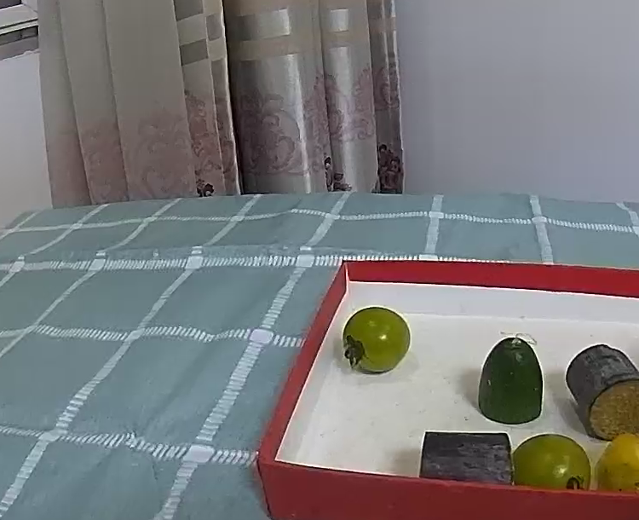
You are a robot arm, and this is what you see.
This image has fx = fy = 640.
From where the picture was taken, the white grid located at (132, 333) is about 40.7 cm away.
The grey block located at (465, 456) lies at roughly 22.5 cm from the camera.
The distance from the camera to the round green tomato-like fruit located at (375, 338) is 32.6 cm.
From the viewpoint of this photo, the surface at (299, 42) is 89.6 cm away.
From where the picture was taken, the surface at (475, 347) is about 35.2 cm away.
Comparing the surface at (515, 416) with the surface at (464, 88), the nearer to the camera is the surface at (515, 416).
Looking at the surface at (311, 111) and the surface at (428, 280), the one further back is the surface at (311, 111).
